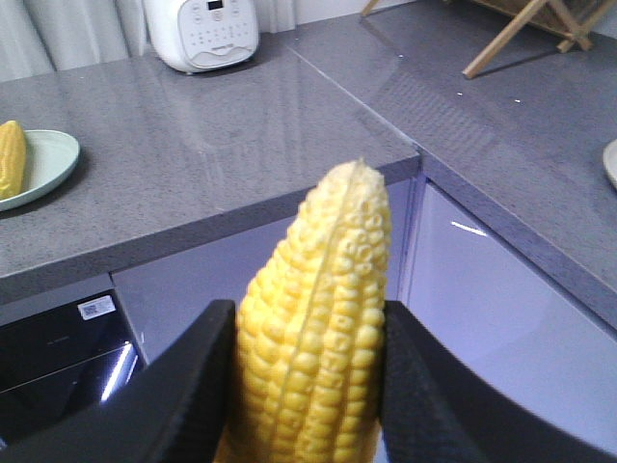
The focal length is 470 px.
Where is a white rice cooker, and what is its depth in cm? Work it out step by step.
Position in the image: (207, 34)
Endpoints: (149, 37), (259, 37)
Span in pixels = 259 − 149 = 110 px
True span ≈ 21.9 cm
Depth = focal length × true span ÷ span in pixels = 470 × 21.9 ÷ 110 = 93.6 cm
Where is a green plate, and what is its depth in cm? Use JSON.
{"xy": [48, 154], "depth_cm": 71.4}
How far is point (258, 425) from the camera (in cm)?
9.8
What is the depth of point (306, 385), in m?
0.096
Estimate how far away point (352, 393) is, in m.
0.098
